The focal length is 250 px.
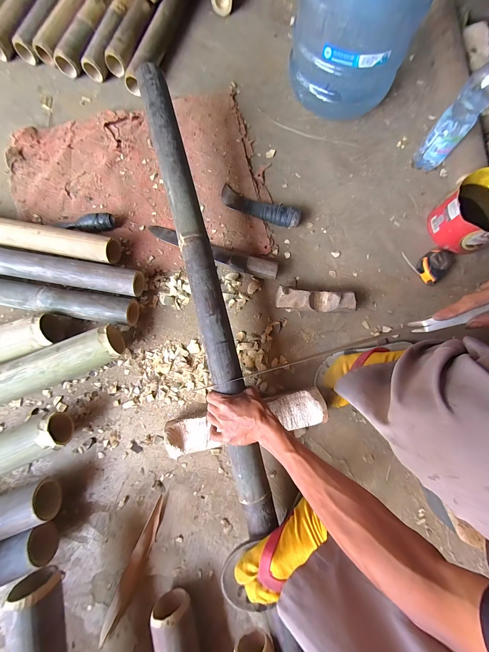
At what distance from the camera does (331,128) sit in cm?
64.6

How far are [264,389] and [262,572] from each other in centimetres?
28.4

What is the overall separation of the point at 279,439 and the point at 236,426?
0.257 ft

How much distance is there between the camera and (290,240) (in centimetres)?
60.4

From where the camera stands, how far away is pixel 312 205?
62.3cm

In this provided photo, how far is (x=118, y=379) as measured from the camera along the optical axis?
0.540m

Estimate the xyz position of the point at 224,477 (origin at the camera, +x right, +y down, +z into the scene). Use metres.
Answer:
(-0.041, 0.306, 0.511)

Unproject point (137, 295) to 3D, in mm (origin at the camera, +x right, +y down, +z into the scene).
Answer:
(-232, -66, 551)

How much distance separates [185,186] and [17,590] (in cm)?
70.2

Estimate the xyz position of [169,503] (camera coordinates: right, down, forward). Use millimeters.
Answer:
(-146, 348, 498)

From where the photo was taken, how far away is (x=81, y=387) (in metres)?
0.535

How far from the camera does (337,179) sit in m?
0.628

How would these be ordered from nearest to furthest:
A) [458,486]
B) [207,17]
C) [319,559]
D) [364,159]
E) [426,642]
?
1. [458,486]
2. [426,642]
3. [319,559]
4. [364,159]
5. [207,17]

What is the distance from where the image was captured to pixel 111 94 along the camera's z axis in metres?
0.680

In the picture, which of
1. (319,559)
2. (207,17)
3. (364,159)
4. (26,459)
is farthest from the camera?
(207,17)

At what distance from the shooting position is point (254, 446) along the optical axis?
0.437m

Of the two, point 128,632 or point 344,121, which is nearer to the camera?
point 128,632

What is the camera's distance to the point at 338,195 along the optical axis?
0.623 metres

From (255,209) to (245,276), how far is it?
0.162 metres

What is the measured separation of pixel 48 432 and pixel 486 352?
0.609 meters

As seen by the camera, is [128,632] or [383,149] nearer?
[128,632]

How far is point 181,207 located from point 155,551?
2.140 ft

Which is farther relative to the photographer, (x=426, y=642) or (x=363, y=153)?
(x=363, y=153)
